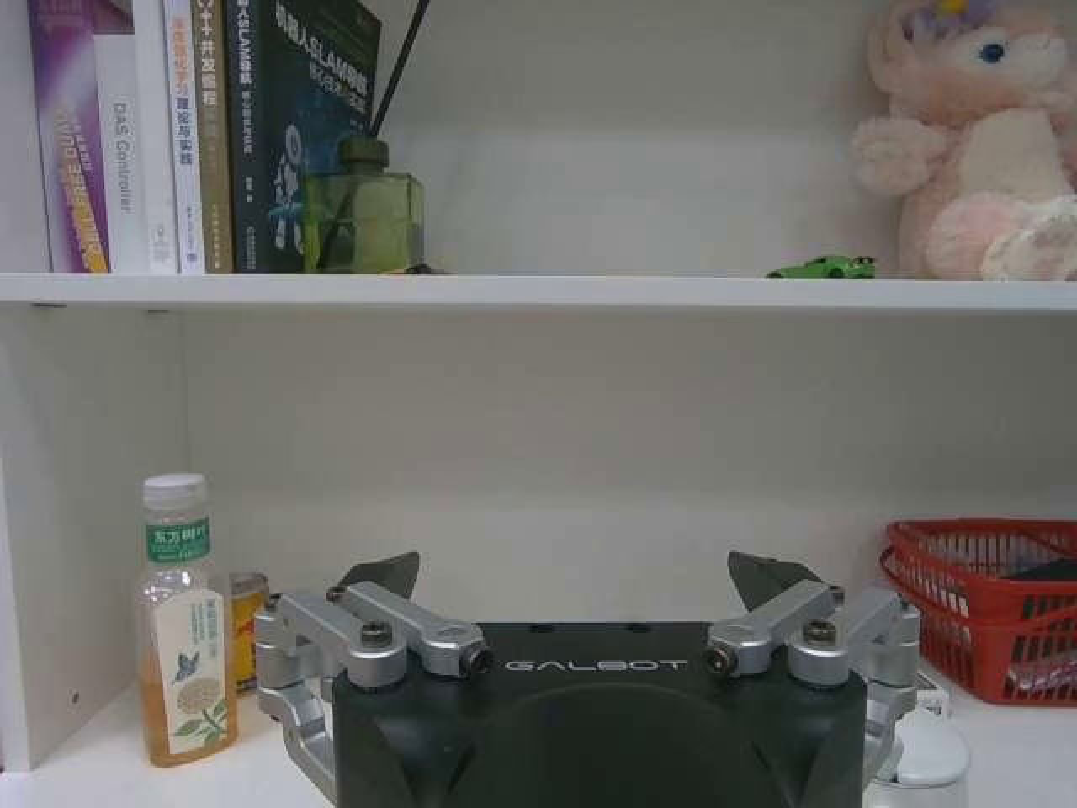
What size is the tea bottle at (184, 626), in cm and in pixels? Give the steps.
Actual size ≈ 20.8 cm
Edge pixels: (175, 473), (192, 760)
Size in the image = √((192 - 175)² + (760 - 473)²) = 288 px
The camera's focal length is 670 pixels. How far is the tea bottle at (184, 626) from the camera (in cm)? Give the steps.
Distance = focal length · actual size / size in the image = 670 · 20.8 / 288 = 48.4 cm
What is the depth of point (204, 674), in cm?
47.6
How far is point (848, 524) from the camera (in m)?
0.705
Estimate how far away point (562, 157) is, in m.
0.653
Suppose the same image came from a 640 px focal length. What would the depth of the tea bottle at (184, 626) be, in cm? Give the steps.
Distance = focal length · actual size / size in the image = 640 · 20.8 / 288 = 46.2 cm
